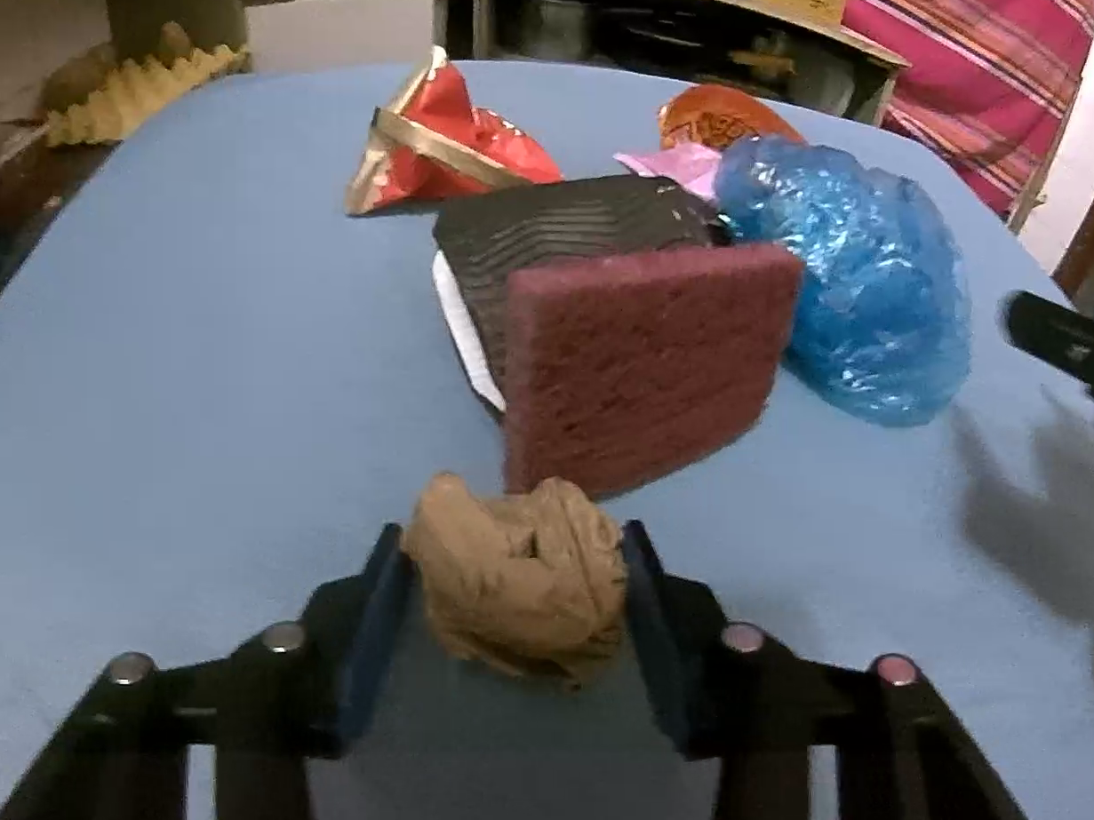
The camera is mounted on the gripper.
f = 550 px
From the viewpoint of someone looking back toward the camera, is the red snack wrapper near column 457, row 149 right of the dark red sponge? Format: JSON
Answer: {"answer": "yes"}
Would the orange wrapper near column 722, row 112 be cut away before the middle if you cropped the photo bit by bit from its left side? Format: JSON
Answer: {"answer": "no"}
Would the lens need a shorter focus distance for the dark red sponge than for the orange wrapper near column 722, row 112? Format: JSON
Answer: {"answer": "yes"}
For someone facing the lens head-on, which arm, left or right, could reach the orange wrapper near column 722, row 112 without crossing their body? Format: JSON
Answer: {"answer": "left"}
